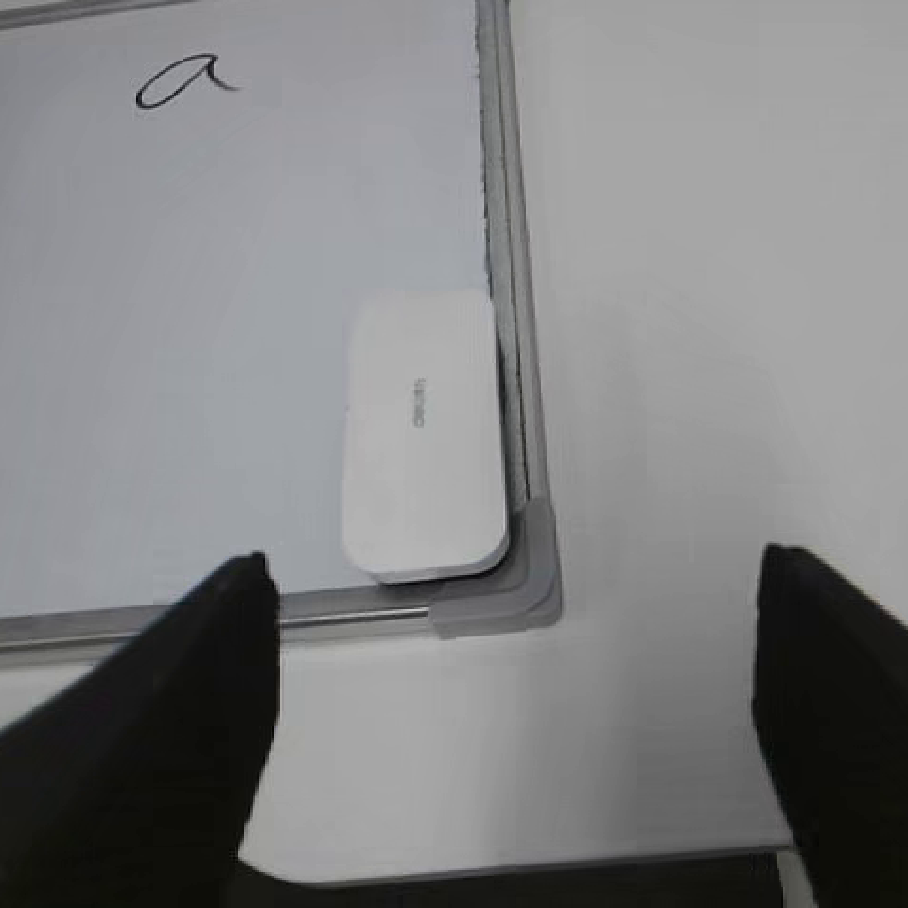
- Give the lateral move that would center the gripper on the grey corner cap at 517,589. (in cm)
- That's 0.5 centimetres right.
